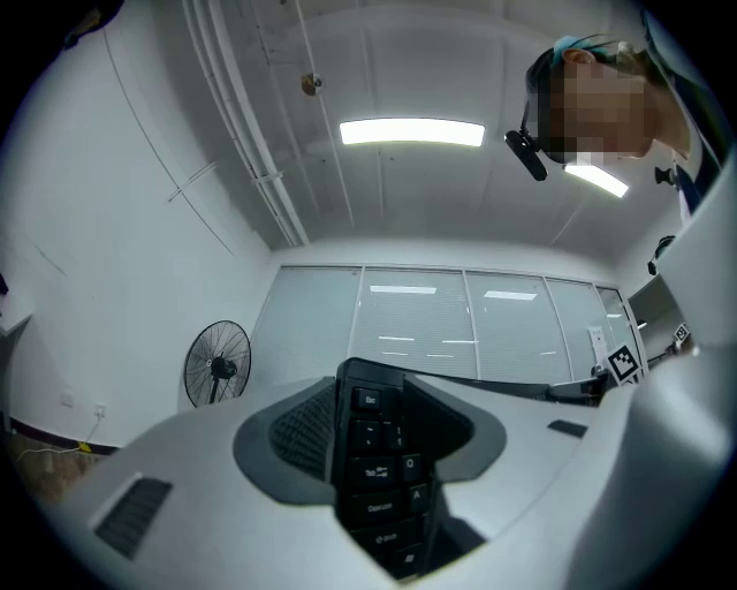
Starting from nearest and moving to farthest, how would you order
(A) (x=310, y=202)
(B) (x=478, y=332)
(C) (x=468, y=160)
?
1. (B) (x=478, y=332)
2. (C) (x=468, y=160)
3. (A) (x=310, y=202)

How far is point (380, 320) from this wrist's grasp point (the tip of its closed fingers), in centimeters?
109.9

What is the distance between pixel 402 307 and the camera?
1.232 meters

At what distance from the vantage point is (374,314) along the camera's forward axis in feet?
4.042

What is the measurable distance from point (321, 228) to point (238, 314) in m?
1.287

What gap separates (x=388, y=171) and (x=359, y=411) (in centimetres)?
209.9

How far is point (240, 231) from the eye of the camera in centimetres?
137.1

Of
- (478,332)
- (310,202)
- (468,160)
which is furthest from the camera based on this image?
(310,202)

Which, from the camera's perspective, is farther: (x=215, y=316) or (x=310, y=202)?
(x=310, y=202)

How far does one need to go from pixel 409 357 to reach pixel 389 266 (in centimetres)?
73.2

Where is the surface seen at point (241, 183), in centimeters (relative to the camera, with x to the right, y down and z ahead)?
(-123.2, -107.6, 127.0)

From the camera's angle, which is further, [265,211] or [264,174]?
[265,211]

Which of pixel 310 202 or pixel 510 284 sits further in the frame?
pixel 310 202

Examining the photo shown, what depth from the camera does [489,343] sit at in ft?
3.300

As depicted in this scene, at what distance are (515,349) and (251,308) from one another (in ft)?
7.212

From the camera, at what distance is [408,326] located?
45.43 inches

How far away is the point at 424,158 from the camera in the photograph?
1456 millimetres

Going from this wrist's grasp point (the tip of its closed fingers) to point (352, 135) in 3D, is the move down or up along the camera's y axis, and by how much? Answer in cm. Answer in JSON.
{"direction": "up", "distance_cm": 126.7}

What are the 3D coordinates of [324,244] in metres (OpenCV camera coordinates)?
(-0.485, -0.543, 1.779)

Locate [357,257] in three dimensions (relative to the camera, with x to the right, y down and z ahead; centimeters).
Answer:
(-11.5, -36.2, 161.6)

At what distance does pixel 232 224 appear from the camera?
1253 mm

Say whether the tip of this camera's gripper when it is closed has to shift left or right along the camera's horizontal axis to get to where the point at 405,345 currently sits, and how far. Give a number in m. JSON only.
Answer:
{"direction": "right", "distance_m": 0.227}

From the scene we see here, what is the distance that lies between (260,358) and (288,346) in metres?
0.265

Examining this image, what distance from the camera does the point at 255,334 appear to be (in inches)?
51.19

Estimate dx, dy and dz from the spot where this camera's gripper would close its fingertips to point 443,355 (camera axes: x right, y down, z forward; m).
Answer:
(0.462, 0.326, 0.910)

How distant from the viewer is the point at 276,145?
128.6cm

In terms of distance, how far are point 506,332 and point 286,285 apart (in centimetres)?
185.3
